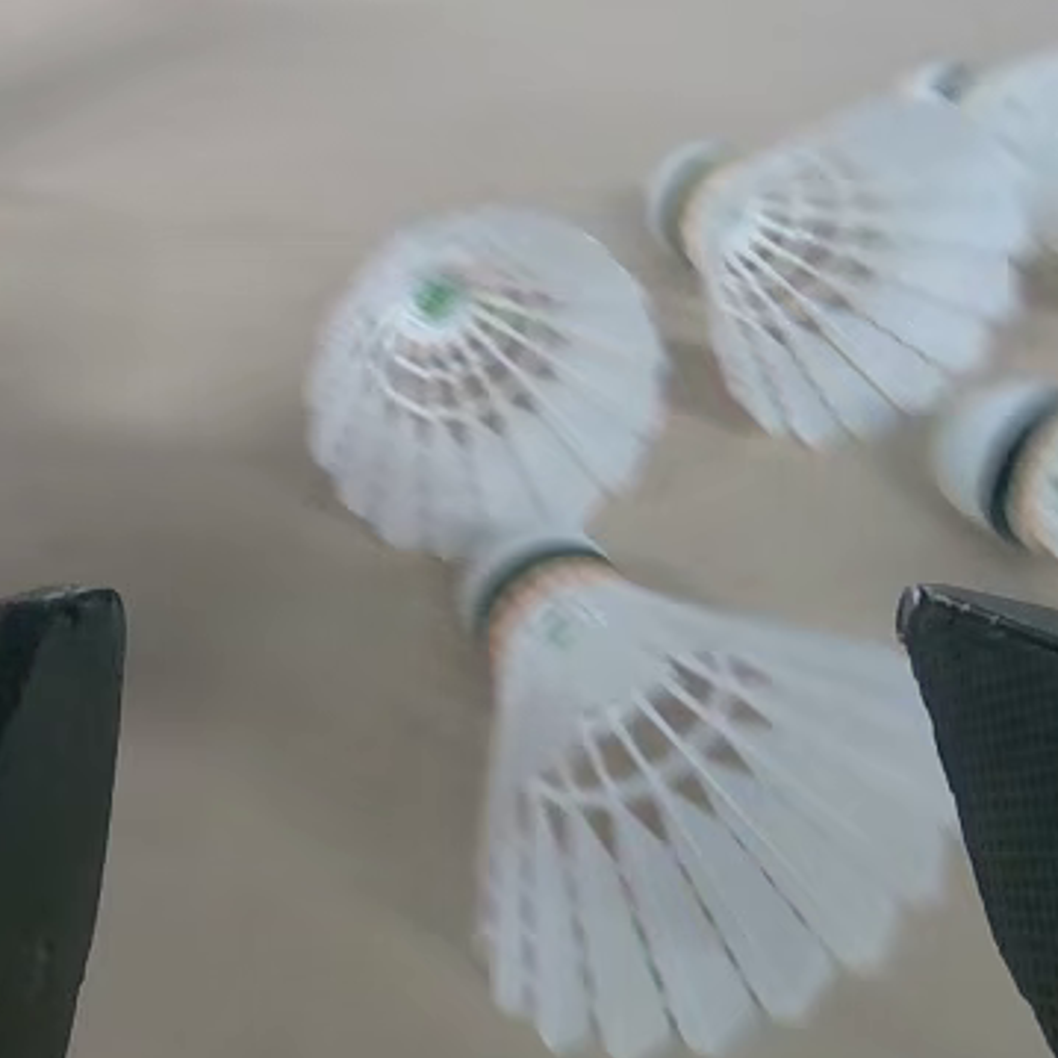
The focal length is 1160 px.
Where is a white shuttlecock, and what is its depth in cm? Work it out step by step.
Position in the image: (484, 393)
Endpoints: (309, 419), (656, 336)
Size in pixels = sqrt((656 - 309)^2 + (419 - 336)^2) = 357 px
Real size: about 7.3 cm
Depth = focal length * real size / size in pixels = 1160 * 7.3 / 357 = 23.7 cm
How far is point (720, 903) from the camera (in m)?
0.15
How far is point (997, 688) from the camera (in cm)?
8.8
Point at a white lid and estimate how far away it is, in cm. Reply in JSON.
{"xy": [988, 422], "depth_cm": 20.6}
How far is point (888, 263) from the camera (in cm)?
23.7
